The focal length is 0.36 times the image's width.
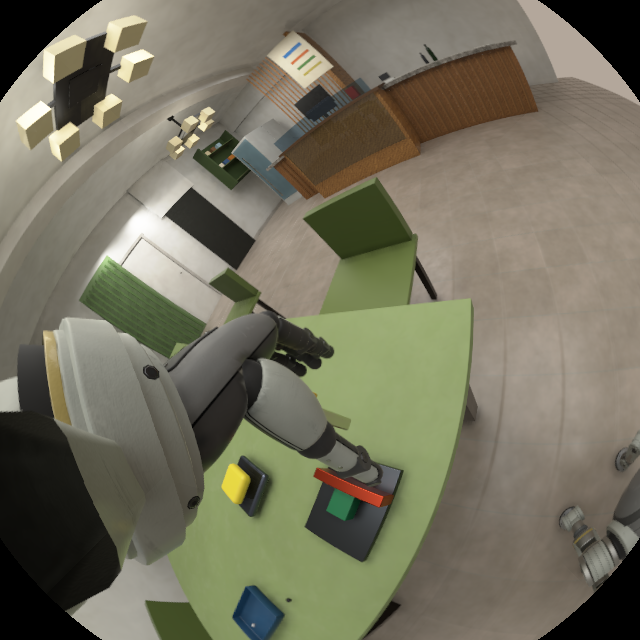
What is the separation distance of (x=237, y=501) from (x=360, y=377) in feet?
1.345

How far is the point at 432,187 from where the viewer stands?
1.844 metres

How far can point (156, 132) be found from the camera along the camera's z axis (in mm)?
2402

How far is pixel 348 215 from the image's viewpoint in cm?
100.5

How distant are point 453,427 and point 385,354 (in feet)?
0.658

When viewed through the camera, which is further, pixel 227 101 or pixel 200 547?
pixel 227 101

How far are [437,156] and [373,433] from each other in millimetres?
3068

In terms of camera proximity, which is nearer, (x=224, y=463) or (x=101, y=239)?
(x=224, y=463)

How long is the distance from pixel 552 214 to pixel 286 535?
79.53 inches

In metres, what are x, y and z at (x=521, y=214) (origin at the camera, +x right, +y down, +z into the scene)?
(1.366, -0.715, 1.047)

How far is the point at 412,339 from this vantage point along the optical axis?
0.425m

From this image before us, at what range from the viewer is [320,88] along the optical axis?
2.507m

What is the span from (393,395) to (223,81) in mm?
4986

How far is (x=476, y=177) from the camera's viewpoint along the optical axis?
1493 millimetres

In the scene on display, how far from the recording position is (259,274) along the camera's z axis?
11.950ft

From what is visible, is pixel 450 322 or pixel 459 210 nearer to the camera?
pixel 450 322

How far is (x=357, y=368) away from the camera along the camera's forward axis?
0.478 metres

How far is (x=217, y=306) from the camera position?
14.730 ft

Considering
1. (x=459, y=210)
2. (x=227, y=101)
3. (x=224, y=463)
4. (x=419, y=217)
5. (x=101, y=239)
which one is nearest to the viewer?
(x=224, y=463)

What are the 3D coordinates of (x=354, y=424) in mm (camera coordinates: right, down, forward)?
(65, 198, 409)

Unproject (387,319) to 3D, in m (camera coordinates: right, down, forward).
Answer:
(0.147, -0.001, 0.493)

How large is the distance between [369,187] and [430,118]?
2.951m

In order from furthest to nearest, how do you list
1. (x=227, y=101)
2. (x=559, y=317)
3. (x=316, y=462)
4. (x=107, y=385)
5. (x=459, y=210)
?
(x=227, y=101) > (x=459, y=210) > (x=559, y=317) > (x=316, y=462) > (x=107, y=385)
